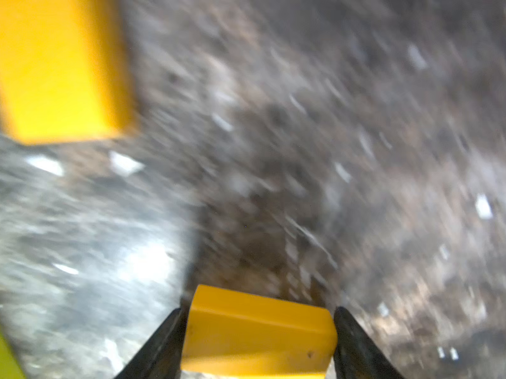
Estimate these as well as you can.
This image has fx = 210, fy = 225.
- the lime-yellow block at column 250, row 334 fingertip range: 1.6 cm
